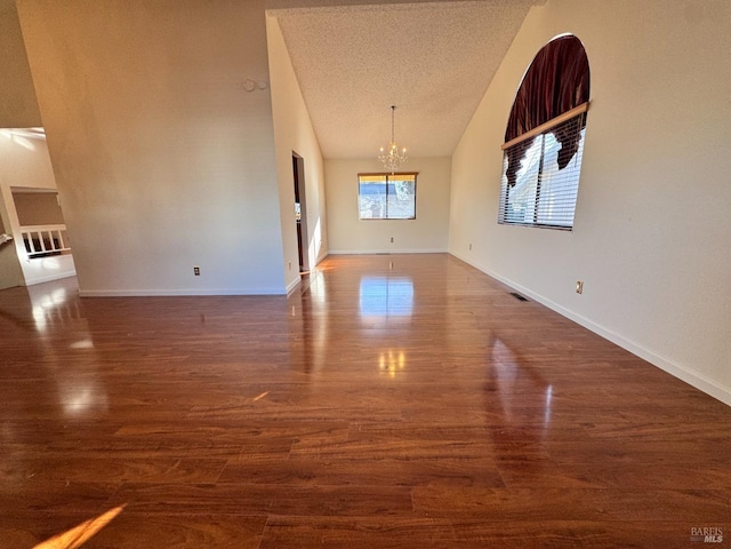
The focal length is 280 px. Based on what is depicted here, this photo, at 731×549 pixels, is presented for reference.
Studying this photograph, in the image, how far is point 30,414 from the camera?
1.54 m

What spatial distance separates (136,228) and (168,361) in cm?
253

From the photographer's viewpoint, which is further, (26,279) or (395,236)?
(395,236)

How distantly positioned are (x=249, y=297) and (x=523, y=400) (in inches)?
126

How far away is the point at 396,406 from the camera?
1.55 metres

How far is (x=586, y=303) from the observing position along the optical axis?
2.56 metres

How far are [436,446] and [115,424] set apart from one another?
161cm

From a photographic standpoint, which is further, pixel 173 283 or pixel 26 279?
pixel 26 279

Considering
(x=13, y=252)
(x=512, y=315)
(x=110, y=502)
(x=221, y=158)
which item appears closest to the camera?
(x=110, y=502)

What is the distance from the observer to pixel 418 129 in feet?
20.2

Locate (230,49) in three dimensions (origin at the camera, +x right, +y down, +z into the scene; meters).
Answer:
(-1.54, -2.56, 3.24)

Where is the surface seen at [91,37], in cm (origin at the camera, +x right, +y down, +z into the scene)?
(-310, -269, 321)

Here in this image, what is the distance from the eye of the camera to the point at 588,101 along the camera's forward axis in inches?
99.3

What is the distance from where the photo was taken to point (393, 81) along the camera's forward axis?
182 inches

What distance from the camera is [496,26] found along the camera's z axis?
3.68 metres

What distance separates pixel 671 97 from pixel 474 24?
113 inches

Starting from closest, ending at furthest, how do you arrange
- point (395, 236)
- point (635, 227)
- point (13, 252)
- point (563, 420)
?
point (563, 420) → point (635, 227) → point (13, 252) → point (395, 236)

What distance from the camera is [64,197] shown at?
11.8 ft

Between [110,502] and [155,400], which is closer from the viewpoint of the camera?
[110,502]

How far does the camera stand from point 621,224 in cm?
219

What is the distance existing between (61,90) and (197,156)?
1679 mm

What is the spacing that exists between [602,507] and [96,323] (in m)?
4.05

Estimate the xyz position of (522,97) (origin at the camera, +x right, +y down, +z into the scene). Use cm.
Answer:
(206, -232, 372)
